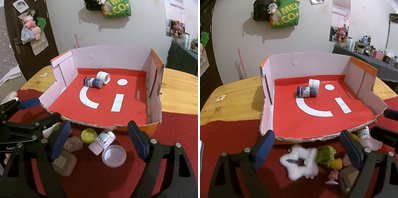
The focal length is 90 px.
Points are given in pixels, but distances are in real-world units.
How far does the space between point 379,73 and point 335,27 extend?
0.847m

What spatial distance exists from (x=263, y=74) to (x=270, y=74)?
10.4 cm

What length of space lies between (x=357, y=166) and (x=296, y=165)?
0.100 m

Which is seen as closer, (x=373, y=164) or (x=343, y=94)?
(x=373, y=164)

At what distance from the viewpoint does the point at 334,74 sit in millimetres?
315

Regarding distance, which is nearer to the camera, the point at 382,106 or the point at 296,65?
the point at 382,106

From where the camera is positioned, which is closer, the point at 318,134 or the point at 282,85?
the point at 318,134

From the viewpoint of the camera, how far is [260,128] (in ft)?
0.426

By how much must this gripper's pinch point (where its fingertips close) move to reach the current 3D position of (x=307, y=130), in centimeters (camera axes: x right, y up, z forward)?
(0.6, -1.8, 5.1)

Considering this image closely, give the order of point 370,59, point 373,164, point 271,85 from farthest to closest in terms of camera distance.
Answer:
point 370,59
point 271,85
point 373,164

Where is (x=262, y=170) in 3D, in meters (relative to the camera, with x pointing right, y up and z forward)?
(-0.067, -0.122, 0.117)

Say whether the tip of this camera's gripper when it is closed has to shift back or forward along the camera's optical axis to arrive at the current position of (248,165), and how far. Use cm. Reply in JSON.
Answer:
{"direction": "back", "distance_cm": 8.0}

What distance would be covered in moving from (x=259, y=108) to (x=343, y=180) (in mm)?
251

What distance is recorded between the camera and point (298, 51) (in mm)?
1138

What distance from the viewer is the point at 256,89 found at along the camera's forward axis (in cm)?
31.7

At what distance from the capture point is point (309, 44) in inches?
42.88

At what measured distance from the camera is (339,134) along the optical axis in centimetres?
12.6

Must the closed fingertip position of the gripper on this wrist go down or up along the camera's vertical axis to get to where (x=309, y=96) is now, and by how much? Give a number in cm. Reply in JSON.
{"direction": "up", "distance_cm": 5.0}

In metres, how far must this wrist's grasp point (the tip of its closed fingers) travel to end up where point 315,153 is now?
0.046

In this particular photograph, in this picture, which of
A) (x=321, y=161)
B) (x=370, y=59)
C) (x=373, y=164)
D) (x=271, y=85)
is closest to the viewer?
(x=373, y=164)

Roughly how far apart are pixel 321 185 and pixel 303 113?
0.157m

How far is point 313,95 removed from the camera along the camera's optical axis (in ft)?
0.871

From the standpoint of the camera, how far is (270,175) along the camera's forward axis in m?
0.113

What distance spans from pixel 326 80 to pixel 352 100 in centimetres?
11.9

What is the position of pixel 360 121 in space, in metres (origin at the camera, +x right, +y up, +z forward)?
(0.145, -0.052, 0.179)

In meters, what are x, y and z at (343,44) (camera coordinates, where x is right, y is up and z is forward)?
(0.582, 0.757, 1.009)

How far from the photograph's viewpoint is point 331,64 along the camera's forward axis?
0.948ft
